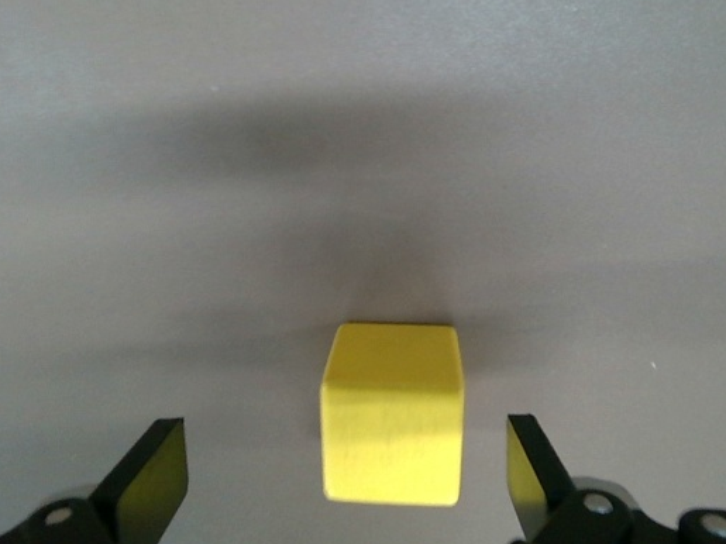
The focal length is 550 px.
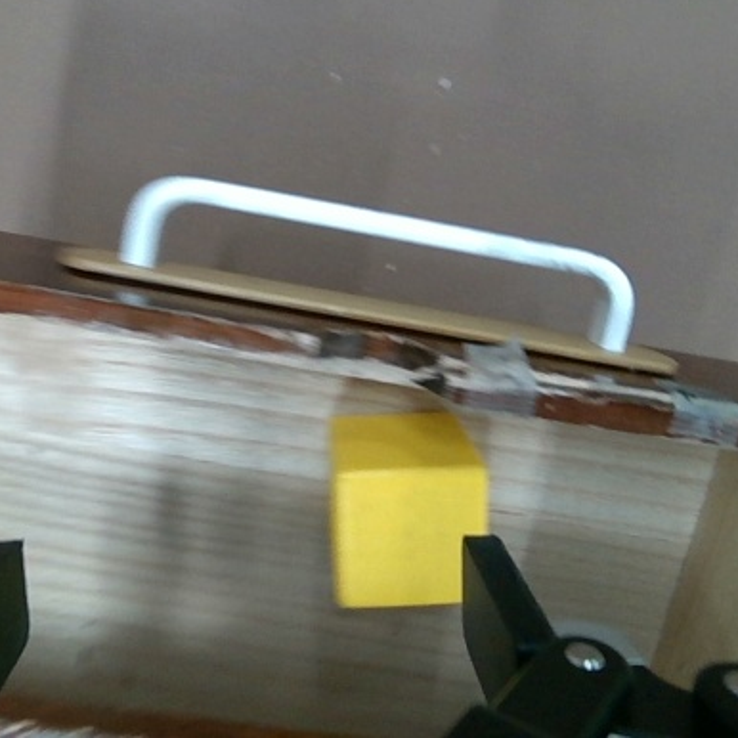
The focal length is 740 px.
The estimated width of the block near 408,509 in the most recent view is five centimetres.
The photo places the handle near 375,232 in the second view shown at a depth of twenty-three centimetres.
